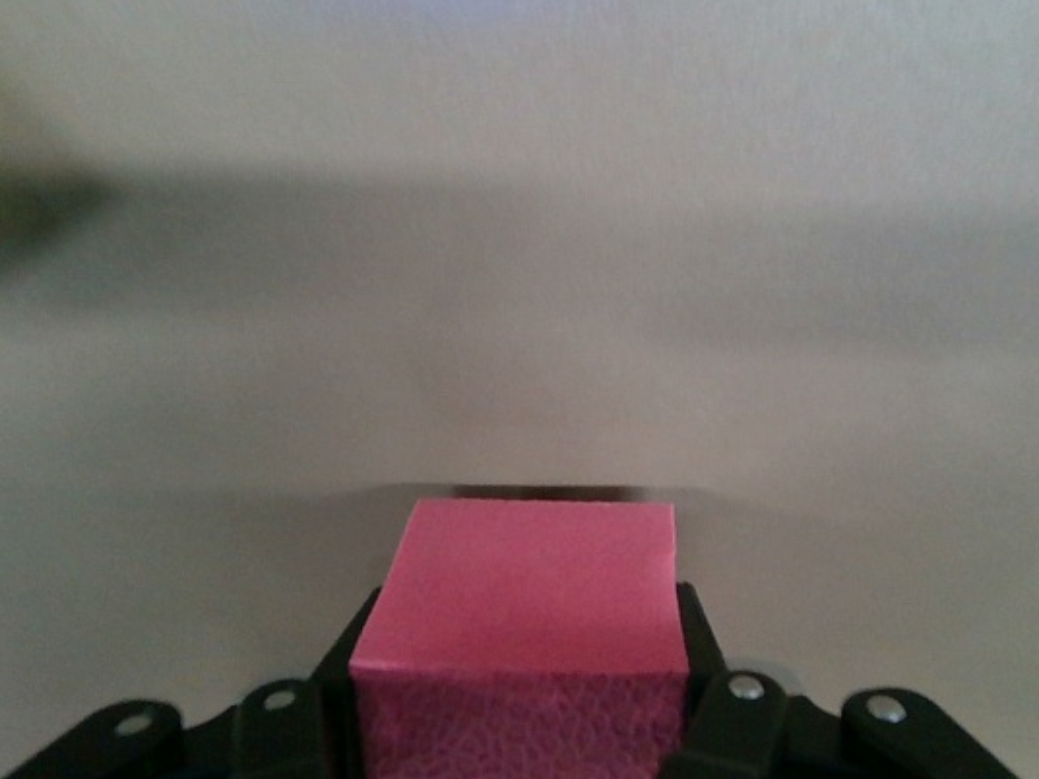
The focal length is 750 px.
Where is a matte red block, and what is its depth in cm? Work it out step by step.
Location: (522, 657)
Edge pixels: (355, 652), (685, 652)
Span in the image = 685 − 355 = 330 px
Physical span ≈ 5.2 cm
Depth = focal length × physical span ÷ span in the image = 750 × 5.2 ÷ 330 = 11.8 cm
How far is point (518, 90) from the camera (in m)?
0.15
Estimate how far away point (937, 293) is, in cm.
17.1
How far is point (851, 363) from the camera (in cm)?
17.7
